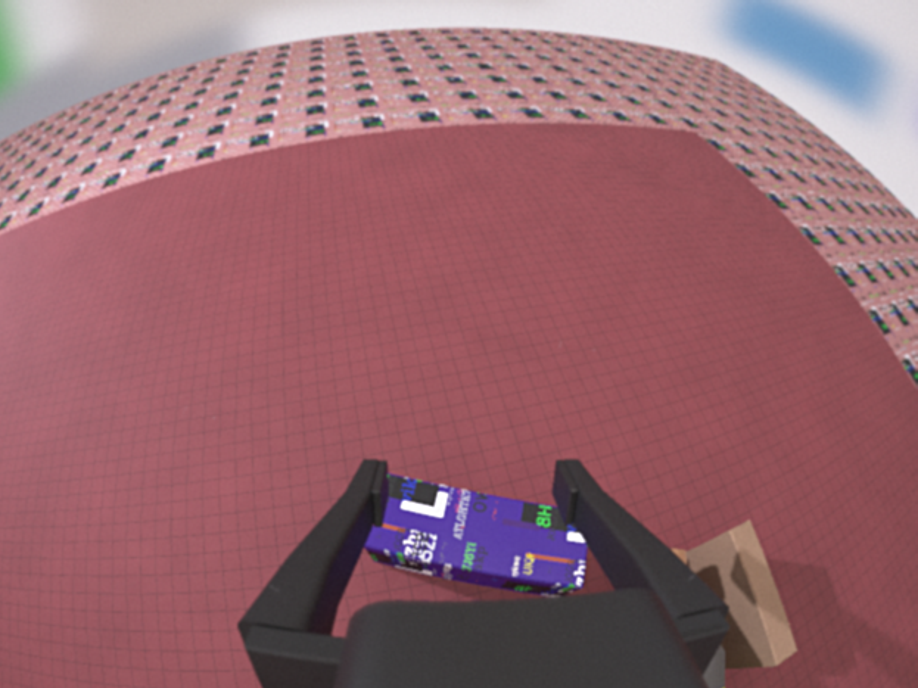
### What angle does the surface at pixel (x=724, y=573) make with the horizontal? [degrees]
approx. 90 degrees

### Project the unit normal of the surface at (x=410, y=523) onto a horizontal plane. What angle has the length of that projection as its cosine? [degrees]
approx. 90 degrees

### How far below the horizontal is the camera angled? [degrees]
approx. 52 degrees

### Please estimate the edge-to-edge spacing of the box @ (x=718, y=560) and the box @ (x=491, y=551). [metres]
approx. 0.066 m

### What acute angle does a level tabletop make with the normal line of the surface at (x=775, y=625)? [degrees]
approx. 89 degrees

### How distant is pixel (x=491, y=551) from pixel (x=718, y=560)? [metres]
approx. 0.111 m

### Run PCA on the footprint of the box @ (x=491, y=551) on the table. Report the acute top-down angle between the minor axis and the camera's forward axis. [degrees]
approx. 11 degrees

